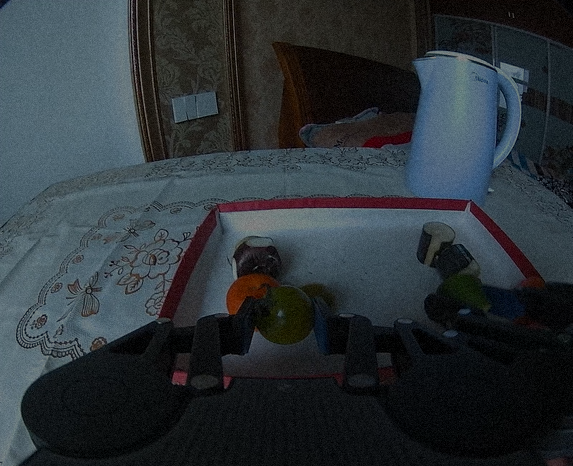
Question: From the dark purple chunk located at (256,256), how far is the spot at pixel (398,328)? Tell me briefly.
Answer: Straight line: 5.5 inches.

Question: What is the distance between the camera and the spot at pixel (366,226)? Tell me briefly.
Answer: About 11.6 inches.

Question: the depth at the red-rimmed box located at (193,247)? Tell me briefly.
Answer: The camera is 9.0 inches from the red-rimmed box located at (193,247).

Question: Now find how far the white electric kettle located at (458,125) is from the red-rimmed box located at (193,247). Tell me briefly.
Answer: Best guess: 14.6 inches.

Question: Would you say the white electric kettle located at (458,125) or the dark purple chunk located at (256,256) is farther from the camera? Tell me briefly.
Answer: The farther one is the white electric kettle.

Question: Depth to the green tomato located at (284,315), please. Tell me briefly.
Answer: Estimated at 5.2 inches.

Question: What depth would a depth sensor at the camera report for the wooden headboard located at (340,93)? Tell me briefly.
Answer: That's 49.3 inches.

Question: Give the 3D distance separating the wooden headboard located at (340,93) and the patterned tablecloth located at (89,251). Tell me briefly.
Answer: About 53.6 inches.

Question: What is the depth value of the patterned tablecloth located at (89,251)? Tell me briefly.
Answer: Somewhere near 11.2 inches.

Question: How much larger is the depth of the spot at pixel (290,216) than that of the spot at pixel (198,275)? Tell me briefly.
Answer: Close to 2.7 inches.

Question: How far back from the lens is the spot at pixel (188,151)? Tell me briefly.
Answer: Roughly 35.5 inches.

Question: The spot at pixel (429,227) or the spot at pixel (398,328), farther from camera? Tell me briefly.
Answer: The farther one is the spot at pixel (429,227).

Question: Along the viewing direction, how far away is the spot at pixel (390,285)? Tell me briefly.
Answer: Approximately 8.7 inches.

